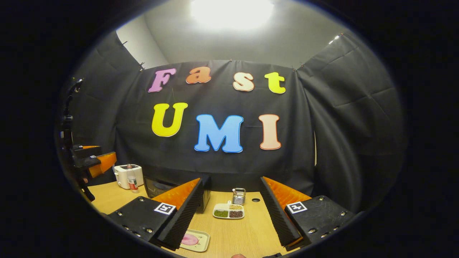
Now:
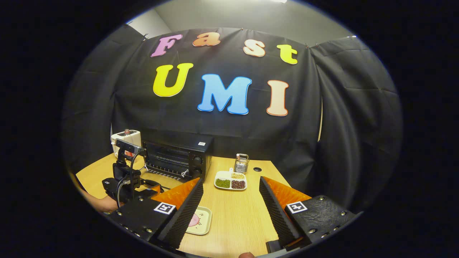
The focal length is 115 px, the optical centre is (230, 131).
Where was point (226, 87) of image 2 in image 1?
[219, 127]
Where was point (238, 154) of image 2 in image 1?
[234, 189]
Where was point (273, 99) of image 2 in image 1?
[265, 133]
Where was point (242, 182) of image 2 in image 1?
[240, 212]
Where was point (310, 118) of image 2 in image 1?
[304, 145]
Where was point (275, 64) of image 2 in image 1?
[264, 97]
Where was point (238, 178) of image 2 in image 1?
[236, 209]
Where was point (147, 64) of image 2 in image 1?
[145, 100]
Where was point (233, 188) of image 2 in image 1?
[231, 217]
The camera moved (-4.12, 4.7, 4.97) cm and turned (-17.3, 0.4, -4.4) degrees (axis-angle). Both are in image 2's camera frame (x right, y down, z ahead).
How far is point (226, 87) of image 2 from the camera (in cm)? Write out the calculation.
In image 1: (219, 127)
Lens distortion: too large to triangulate
Depth by eye ≈ 69.4 cm
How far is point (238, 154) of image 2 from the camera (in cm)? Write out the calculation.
In image 1: (234, 189)
Lens distortion: too large to triangulate
Depth by eye ≈ 56.9 cm
